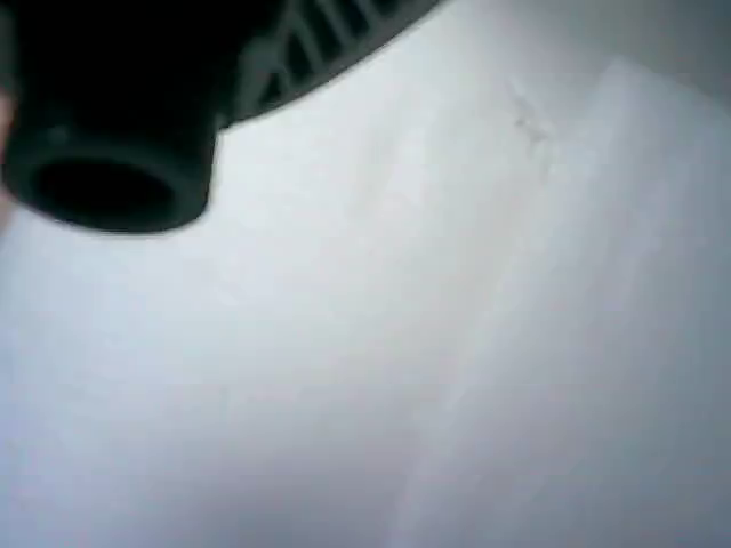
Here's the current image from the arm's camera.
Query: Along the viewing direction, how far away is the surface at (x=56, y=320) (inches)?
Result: 8.1 inches
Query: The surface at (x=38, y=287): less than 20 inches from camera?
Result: Yes
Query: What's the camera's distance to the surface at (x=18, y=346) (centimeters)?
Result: 20.6 centimeters
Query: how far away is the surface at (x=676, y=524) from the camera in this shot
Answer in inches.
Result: 10.4 inches
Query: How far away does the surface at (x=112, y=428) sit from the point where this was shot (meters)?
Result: 0.215 meters
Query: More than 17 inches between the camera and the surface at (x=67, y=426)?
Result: No
